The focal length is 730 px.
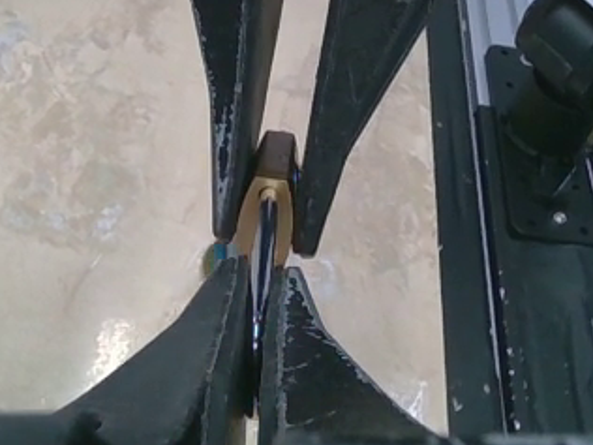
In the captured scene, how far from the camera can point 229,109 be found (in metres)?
0.156

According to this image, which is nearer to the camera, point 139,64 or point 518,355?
point 518,355

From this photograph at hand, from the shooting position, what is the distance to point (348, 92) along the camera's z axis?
15.1cm

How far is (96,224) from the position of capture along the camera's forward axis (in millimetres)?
480

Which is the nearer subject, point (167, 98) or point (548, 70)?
point (548, 70)

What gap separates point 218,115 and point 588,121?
0.436 metres

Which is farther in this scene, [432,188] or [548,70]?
[432,188]

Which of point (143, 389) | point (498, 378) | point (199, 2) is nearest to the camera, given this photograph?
point (143, 389)

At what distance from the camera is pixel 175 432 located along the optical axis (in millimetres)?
69

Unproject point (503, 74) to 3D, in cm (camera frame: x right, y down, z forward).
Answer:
(17.6, -12.6, 61.3)

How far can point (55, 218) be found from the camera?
18.82 inches

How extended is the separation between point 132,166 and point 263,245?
374mm

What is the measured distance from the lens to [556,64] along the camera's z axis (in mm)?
486

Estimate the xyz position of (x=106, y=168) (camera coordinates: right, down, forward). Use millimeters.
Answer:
(-132, -38, 507)

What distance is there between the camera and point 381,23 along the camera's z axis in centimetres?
14.1

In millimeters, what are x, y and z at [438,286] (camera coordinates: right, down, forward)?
(96, 42, 499)

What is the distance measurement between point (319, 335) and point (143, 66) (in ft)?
1.635

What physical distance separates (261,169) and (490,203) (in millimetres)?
403

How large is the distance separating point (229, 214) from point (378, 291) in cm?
32.9

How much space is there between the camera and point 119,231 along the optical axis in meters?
0.480

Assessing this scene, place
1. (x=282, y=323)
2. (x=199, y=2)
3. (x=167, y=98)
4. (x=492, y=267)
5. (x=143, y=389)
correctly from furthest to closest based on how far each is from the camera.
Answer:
(x=167, y=98)
(x=492, y=267)
(x=199, y=2)
(x=282, y=323)
(x=143, y=389)

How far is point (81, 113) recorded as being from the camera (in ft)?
1.736

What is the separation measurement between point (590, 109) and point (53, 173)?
0.373 meters
